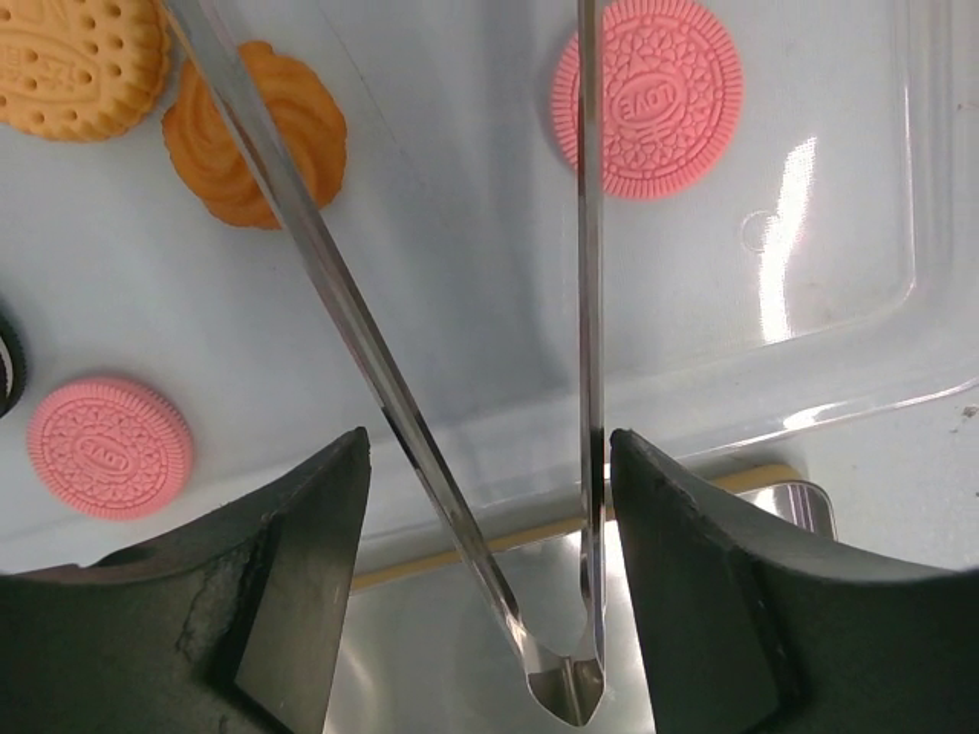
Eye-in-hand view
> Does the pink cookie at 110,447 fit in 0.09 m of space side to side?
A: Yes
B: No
A: Yes
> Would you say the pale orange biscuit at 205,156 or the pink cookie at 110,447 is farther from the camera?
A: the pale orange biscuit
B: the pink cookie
B: the pink cookie
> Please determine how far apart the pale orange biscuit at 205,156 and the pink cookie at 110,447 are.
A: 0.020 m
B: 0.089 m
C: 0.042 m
B: 0.089 m
